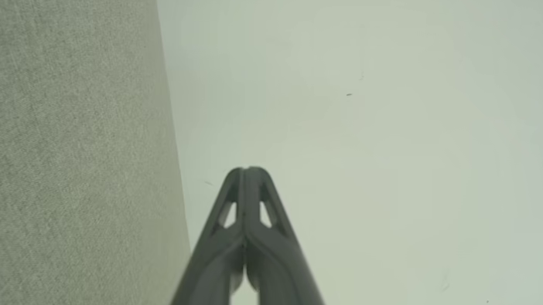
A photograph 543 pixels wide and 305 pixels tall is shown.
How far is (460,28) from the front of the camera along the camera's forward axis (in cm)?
51.5

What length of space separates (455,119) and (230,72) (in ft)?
1.099

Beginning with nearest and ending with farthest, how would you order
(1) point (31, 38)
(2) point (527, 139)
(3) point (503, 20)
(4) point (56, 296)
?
(1) point (31, 38) → (4) point (56, 296) → (3) point (503, 20) → (2) point (527, 139)

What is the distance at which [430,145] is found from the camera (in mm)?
591

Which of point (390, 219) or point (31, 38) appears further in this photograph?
point (390, 219)

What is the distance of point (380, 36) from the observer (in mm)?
528

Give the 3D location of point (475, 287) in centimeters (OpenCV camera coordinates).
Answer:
(35.8, 23.9, 70.0)

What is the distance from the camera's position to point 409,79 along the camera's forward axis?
551 mm

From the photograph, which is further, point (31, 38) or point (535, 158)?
point (535, 158)

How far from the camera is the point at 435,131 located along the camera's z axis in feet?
1.905

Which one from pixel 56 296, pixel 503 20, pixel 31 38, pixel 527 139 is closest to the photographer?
pixel 31 38

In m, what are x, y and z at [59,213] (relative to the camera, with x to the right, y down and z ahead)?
(-0.097, 0.028, 0.166)

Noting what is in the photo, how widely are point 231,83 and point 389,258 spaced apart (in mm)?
407

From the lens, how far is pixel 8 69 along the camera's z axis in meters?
0.127

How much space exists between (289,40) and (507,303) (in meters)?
0.611

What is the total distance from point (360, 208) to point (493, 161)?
20.9 centimetres

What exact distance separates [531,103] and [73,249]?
1.968 ft

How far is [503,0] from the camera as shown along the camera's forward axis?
1.621 feet

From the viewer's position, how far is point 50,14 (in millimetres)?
148

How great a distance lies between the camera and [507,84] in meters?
0.541

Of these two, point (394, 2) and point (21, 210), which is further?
point (394, 2)

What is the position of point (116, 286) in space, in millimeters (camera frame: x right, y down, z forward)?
(-97, 84, 231)

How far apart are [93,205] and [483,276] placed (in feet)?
2.290
